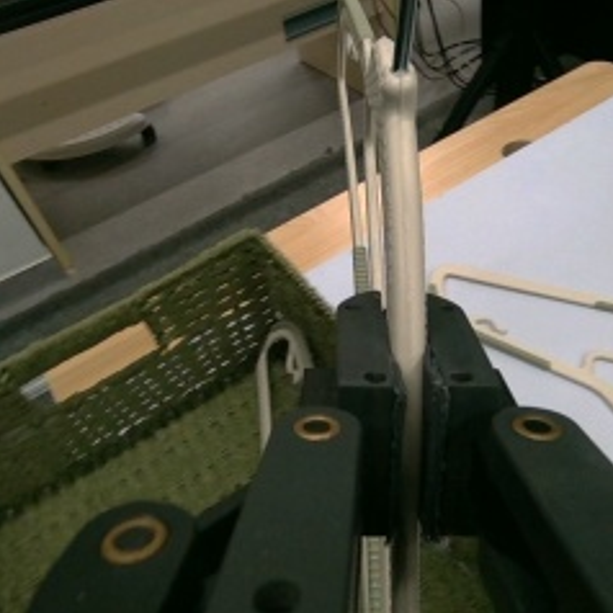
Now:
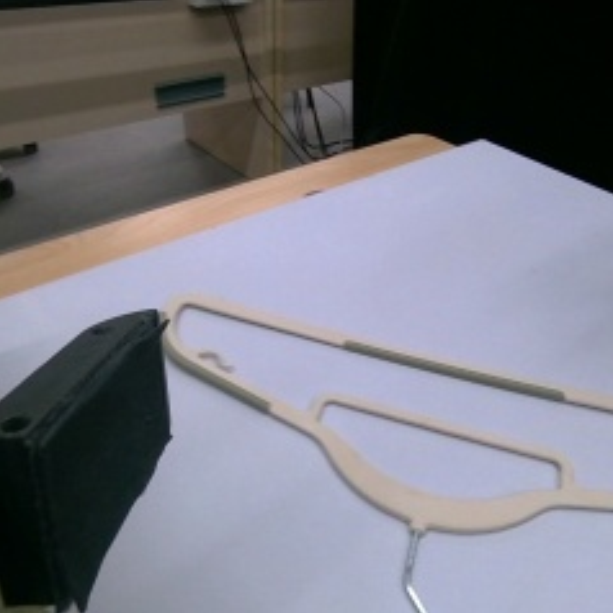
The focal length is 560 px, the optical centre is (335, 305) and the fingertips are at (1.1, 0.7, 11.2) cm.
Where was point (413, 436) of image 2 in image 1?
out of view
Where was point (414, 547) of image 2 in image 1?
out of view
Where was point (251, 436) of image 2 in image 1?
[540, 390]
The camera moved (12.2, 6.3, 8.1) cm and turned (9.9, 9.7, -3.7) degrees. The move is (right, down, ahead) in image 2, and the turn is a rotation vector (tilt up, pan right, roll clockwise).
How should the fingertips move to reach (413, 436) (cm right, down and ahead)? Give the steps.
In image 1: out of view, so can't triangulate
Depth ~ 32.9 cm
Right of the camera = (x - centre x) * depth / focal length = (413 - 335) * 32.9 / 560 = 4.6 cm
Down from the camera = (y - centre y) * depth / focal length = (436 - 305) * 32.9 / 560 = 7.7 cm
Offset = (right, down, depth) - fingertips = (4.6, 7.7, 32.9) - (1.1, 0.7, 11.2) = (3.5, 7.0, 21.7) cm
Between the fingers? no
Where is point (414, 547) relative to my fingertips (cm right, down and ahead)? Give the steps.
In image 1: out of view, so can't triangulate
Depth ~ 27.2 cm
Right of the camera ~ 3.9 cm
Down from the camera ~ 11.9 cm
Offset = (right, down, depth) - fingertips = (3.9, 11.9, 27.2) - (1.1, 0.7, 11.2) = (2.8, 11.2, 16.0) cm
Between the fingers? no
